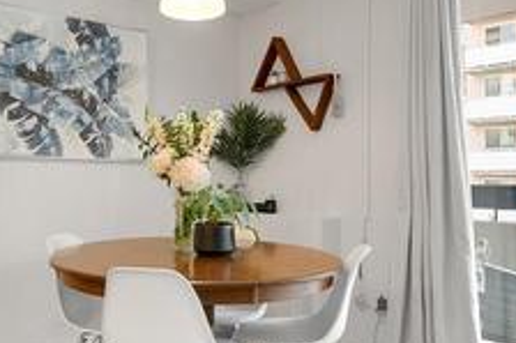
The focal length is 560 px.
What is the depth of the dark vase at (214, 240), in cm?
229.9
